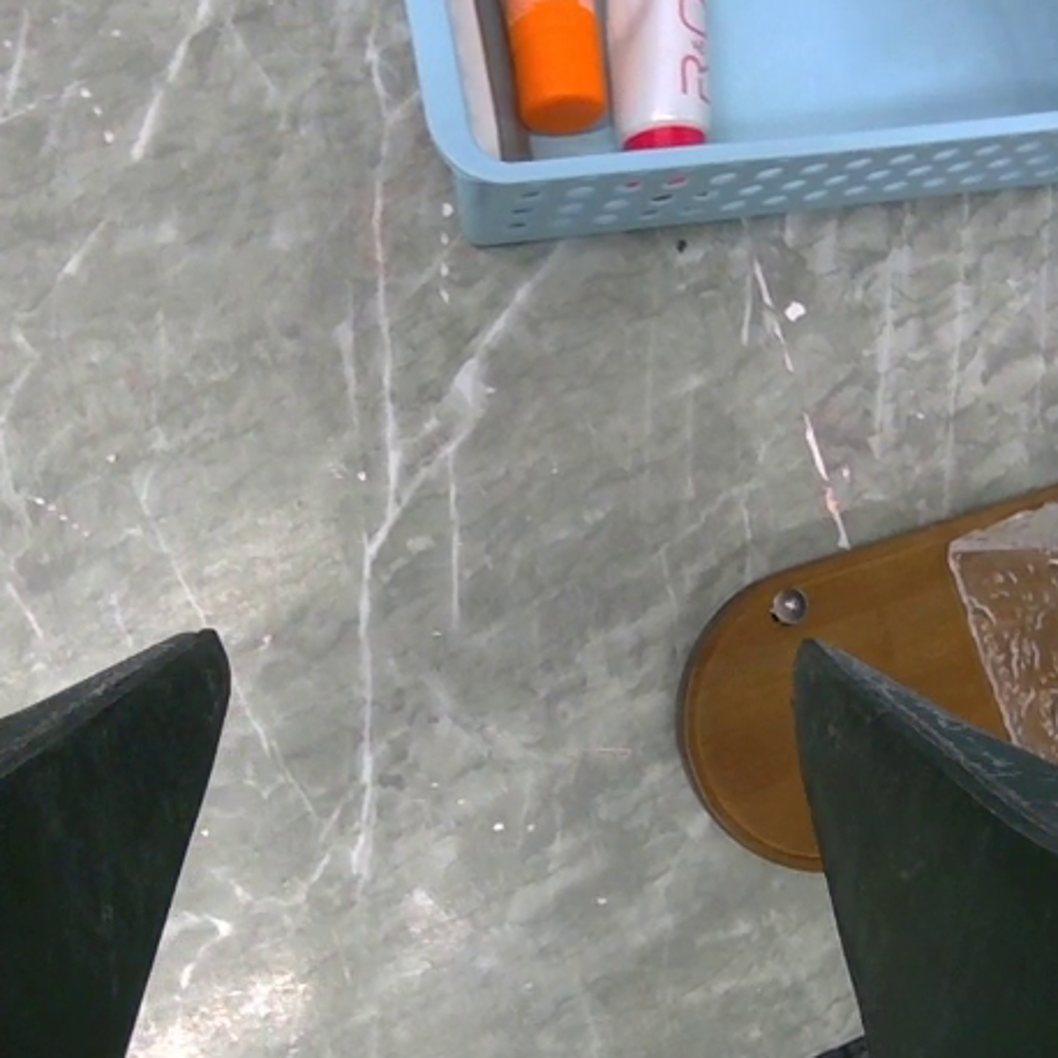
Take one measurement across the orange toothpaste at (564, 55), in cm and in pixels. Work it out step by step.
Actual span ≈ 2.8 cm
Edge pixels: (514, 62), (601, 51)
Span in the image = sqrt((601 - 514)^2 + (62 - 51)^2) = 88 px
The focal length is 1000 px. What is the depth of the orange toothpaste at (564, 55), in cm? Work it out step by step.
Distance from the camera = focal length * actual span / span in the image = 1000 * 2.8 / 88 = 31.8 cm
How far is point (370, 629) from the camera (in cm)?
33.1
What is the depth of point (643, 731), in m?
0.345
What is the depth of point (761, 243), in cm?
35.8
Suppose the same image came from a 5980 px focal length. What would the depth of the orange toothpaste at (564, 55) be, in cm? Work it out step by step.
Distance from the camera = focal length * actual span / span in the image = 5980 * 2.8 / 88 = 190.3 cm
